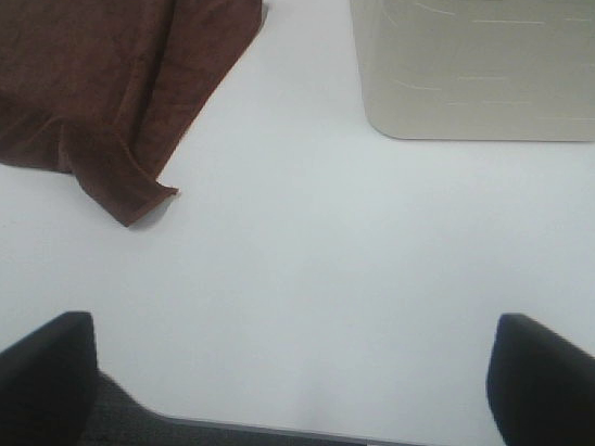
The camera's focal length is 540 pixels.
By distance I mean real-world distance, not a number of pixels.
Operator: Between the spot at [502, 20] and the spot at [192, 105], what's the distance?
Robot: roughly 25.1 centimetres
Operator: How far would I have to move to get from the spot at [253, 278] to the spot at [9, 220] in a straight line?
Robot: roughly 18.8 centimetres
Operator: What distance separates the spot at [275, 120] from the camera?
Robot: roughly 46.9 centimetres
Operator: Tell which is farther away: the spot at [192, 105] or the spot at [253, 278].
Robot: the spot at [192, 105]
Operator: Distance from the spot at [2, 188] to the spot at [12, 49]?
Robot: roughly 13.5 centimetres
